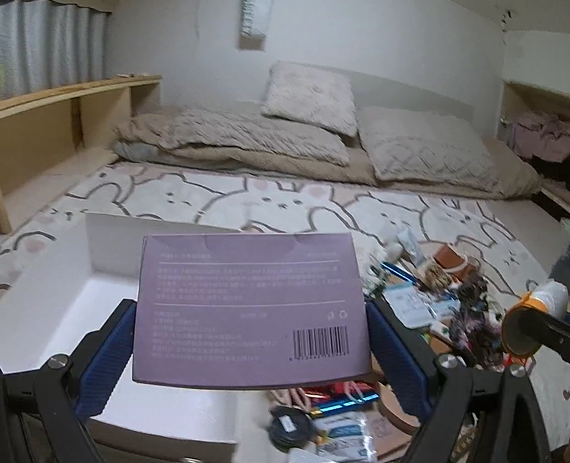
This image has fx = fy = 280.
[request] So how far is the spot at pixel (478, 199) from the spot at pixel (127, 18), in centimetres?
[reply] 183.2
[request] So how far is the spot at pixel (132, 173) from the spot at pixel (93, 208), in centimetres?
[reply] 23.9
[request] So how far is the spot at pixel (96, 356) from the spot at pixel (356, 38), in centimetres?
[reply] 146.4
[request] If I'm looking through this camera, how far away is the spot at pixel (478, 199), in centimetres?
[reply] 96.8
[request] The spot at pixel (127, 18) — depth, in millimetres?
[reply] 939
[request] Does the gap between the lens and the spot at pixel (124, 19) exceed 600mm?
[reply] yes
